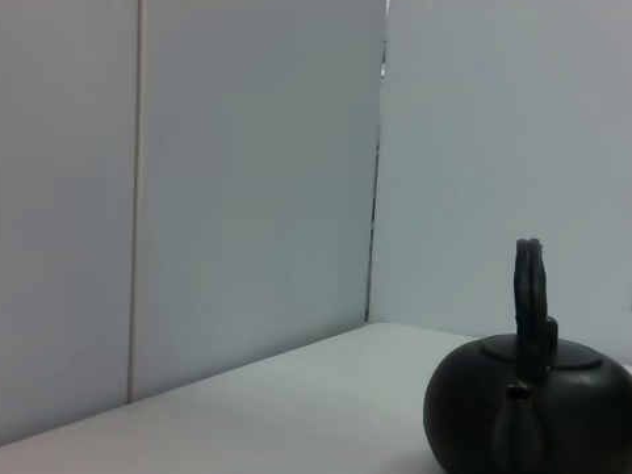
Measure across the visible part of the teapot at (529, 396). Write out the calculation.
Real size ~ 11.4 cm
Endpoints: (436, 460), (595, 351)
Apparent size = sqrt((595 - 436)**2 + (460 - 351)**2) = 193 px
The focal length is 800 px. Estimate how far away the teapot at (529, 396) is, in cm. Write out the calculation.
Distance = focal length * real size / apparent size = 800 * 11.4 / 193 = 47.3 cm
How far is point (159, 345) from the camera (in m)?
0.658
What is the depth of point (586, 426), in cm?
43.5
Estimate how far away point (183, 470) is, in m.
0.508
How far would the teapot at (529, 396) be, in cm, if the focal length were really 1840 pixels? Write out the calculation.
Distance = focal length * real size / apparent size = 1840 * 11.4 / 193 = 108.7 cm
